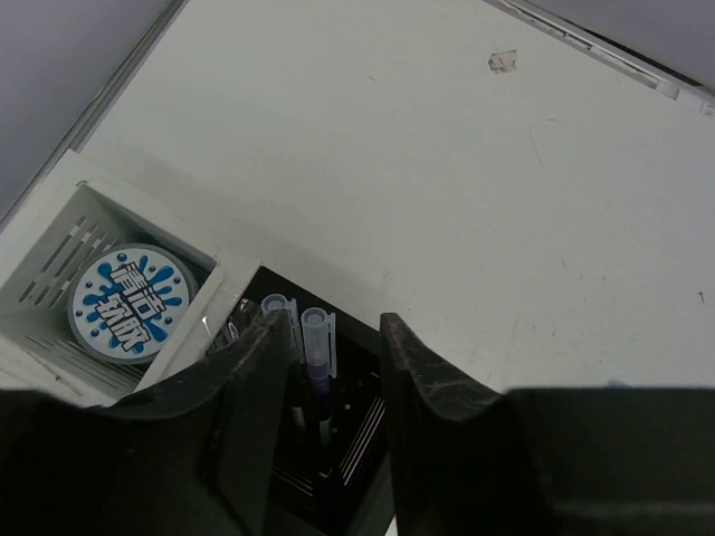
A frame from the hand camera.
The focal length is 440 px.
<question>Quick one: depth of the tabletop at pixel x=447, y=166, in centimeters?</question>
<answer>36.9 cm.</answer>
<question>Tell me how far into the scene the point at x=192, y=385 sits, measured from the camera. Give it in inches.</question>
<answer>3.3 in.</answer>
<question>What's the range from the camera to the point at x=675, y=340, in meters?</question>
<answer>0.359 m.</answer>
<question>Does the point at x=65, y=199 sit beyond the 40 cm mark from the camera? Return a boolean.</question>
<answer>False</answer>
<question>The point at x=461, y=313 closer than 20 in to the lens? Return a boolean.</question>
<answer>True</answer>
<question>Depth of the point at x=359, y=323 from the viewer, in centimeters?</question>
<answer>20.4 cm.</answer>
